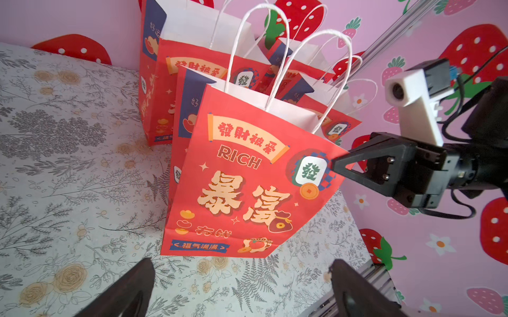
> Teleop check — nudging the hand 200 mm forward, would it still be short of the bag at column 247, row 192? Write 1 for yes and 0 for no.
0
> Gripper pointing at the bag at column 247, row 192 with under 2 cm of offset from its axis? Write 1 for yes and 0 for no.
0
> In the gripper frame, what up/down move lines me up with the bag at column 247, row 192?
52 mm down
